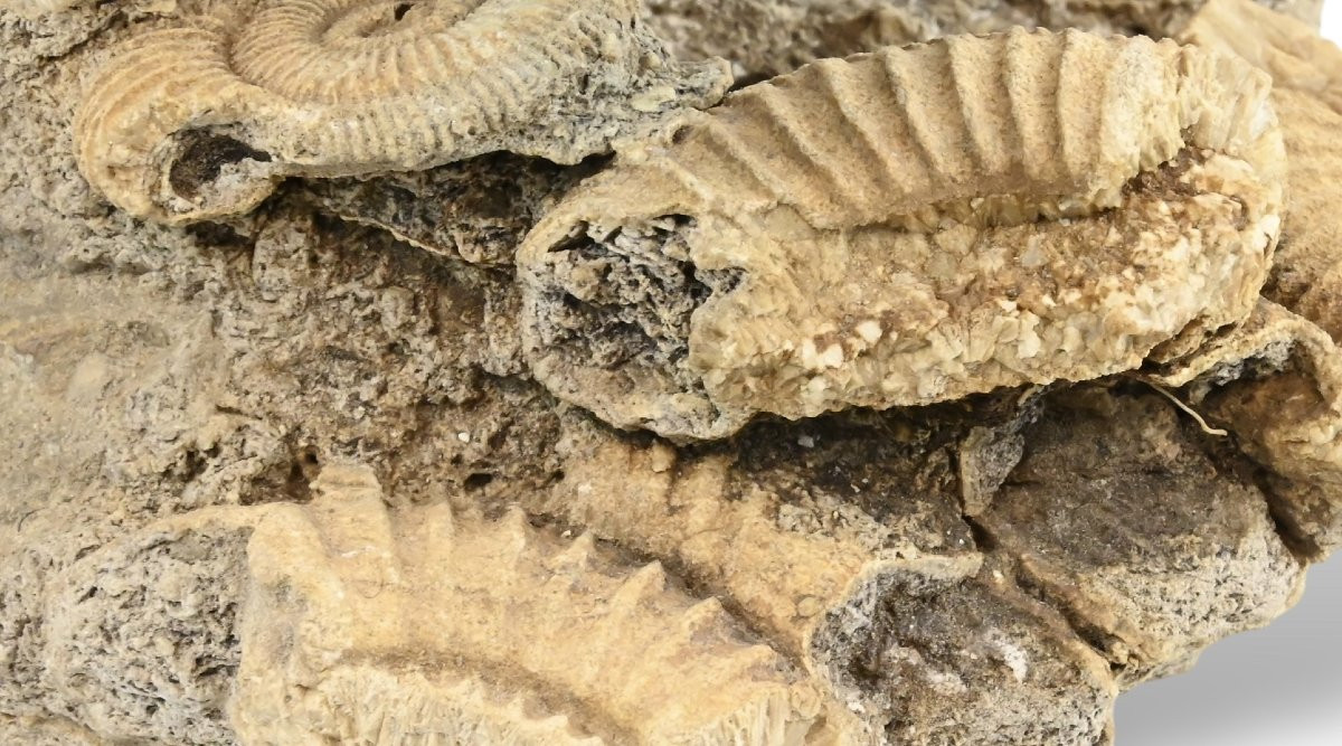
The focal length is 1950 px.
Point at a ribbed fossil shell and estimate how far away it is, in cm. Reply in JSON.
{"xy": [910, 234], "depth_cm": 15.7}
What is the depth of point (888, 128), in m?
0.16
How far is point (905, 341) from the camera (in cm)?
15.5
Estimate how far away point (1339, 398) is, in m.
0.17
